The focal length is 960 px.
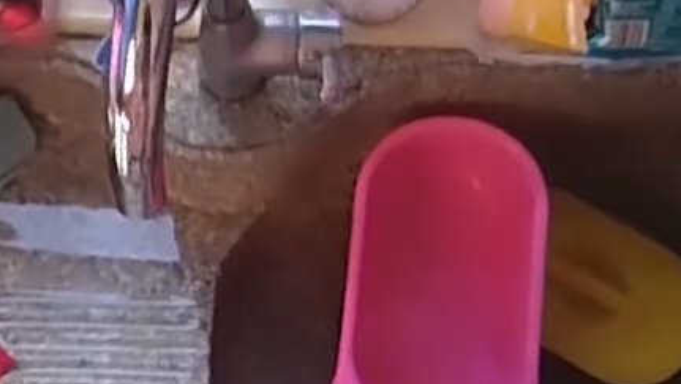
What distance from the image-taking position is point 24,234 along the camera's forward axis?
0.764 m

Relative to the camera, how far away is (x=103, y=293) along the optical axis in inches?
29.18

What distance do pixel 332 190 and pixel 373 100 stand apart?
0.394 ft

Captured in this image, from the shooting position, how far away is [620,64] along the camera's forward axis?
715mm

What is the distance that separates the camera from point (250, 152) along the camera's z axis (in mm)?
698

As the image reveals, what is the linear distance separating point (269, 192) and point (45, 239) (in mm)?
188

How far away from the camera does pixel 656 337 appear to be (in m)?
0.840

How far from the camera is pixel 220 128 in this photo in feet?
2.292

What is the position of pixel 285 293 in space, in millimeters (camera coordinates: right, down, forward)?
(-49, 88, 828)

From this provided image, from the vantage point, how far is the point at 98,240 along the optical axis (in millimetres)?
758

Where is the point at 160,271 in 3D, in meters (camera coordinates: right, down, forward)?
(-0.145, 0.063, 0.755)

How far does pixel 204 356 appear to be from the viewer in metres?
0.725

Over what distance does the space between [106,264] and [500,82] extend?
0.339 metres

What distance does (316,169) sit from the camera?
2.634 feet

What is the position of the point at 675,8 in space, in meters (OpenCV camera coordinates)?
(0.234, -0.129, 0.703)
